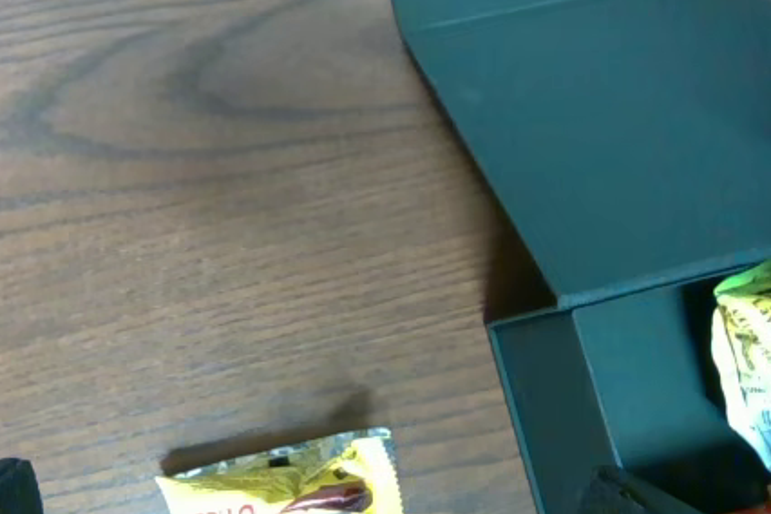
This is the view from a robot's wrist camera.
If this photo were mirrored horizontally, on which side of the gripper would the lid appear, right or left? left
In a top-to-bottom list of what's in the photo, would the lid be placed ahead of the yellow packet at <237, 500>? yes
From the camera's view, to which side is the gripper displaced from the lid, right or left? left
